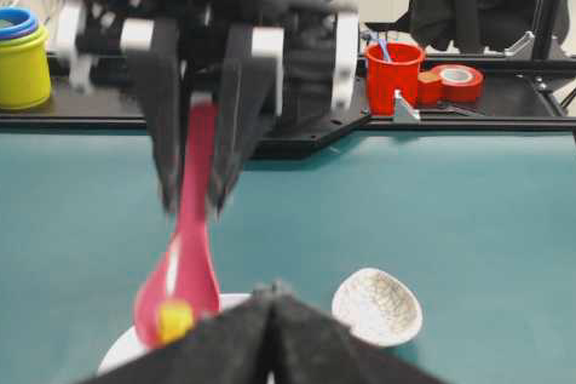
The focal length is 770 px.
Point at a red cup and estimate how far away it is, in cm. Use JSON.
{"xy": [393, 72], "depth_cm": 79.1}
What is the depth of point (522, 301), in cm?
57.1
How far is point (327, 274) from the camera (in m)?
0.596
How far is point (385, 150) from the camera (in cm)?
75.0
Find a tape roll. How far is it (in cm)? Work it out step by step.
Location: (451, 82)
Edge pixels: (440, 81), (482, 88)
Size in pixels = √((482 − 440)² + (88 − 81)²) = 43 px
Actual size ≈ 4.7 cm
Distance from the camera = focal length × actual size / size in pixels = 770 × 4.7 / 43 = 84.2 cm
